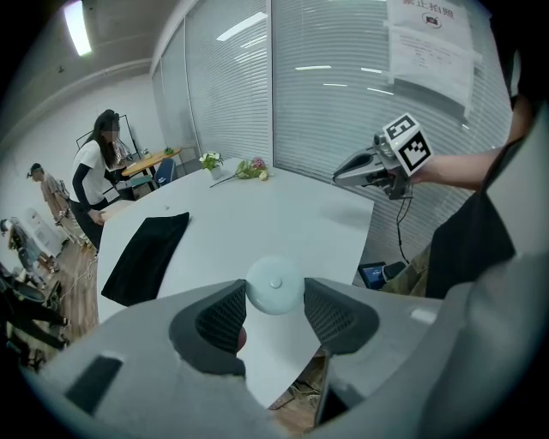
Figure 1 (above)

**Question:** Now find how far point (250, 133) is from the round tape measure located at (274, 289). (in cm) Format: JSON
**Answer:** {"result_cm": 91.5}

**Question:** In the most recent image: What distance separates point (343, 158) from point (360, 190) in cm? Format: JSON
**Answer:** {"result_cm": 17.3}

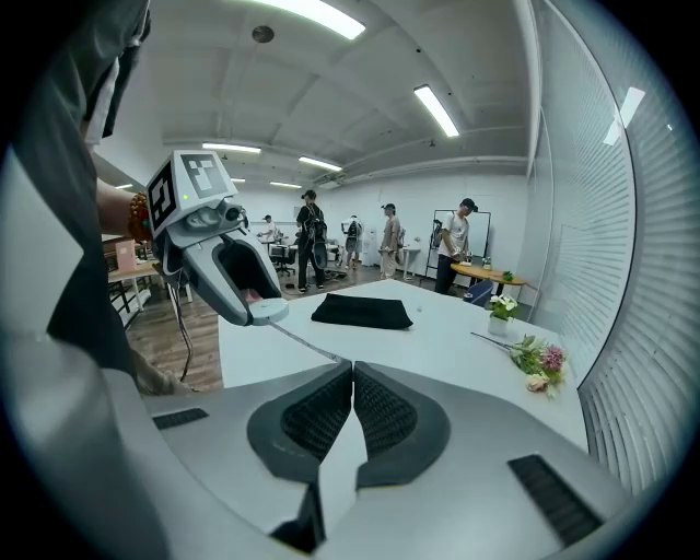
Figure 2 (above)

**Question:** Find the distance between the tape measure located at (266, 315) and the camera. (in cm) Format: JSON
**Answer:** {"result_cm": 15.5}

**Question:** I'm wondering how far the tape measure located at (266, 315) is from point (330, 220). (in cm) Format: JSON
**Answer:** {"result_cm": 680.1}

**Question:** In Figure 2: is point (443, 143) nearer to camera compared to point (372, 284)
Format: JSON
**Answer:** {"result": false}

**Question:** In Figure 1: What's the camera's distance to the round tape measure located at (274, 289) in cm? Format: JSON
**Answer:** {"result_cm": 10.9}

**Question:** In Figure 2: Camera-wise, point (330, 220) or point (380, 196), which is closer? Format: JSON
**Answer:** {"result": "point (380, 196)"}

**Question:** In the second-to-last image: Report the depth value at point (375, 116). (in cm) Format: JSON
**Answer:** {"result_cm": 34.6}

